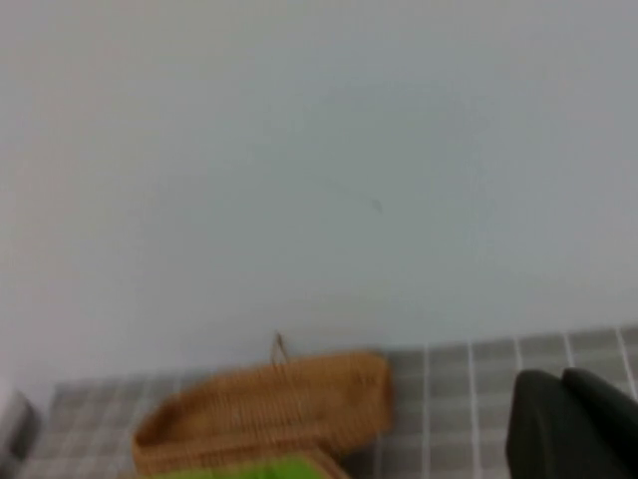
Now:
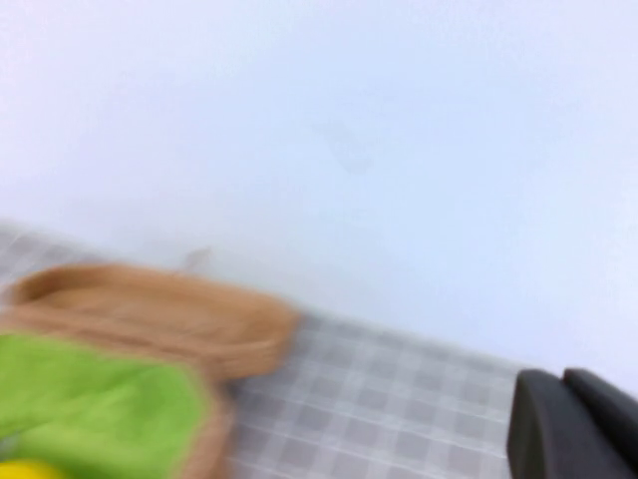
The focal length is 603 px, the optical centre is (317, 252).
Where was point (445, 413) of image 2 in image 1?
hidden
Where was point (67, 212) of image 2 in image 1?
[156, 348]
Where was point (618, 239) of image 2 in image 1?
out of view
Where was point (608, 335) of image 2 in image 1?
out of view
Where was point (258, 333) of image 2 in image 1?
[361, 395]
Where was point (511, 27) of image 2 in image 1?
out of view
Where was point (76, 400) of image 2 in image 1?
out of view
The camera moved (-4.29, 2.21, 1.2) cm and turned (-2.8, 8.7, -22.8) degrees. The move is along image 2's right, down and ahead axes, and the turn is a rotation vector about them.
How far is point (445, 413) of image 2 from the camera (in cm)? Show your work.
Same point in image 1: hidden, so can't triangulate
Depth: about 60.9 cm
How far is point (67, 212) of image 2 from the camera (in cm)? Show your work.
Same point in image 1: (156, 348)
Lens distortion: small
Without the rotation = (156, 348) rotated by (2.8, -8.7, 22.8) degrees = (35, 231)
Shift in x = 35 - 67 = -32 px
Pixels from centre = 35 - 317 = -282 px
Depth = (focal length * move right - pixels from centre * move ahead) / shift = (603 * (-4.29) - (-282) * 1.2) / (-32) = (-2586.87 - (-338.4)) / (-32) = -2248.47 / (-32) = 70.3 cm
